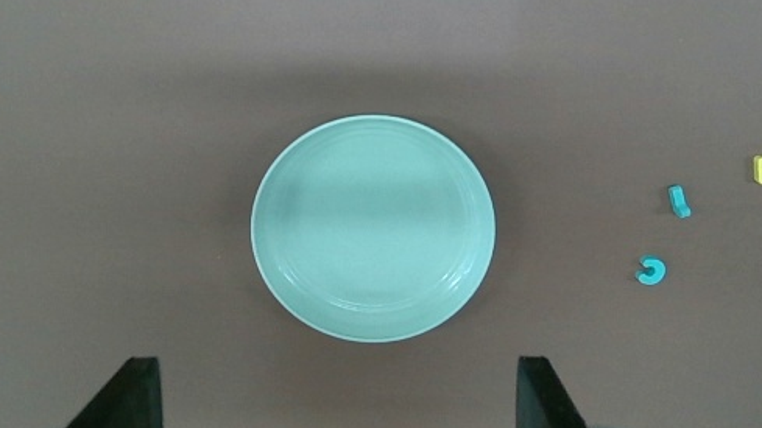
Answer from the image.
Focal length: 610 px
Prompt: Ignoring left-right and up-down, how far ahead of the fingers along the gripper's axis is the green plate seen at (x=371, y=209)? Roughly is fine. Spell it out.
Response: Thirty-four centimetres.

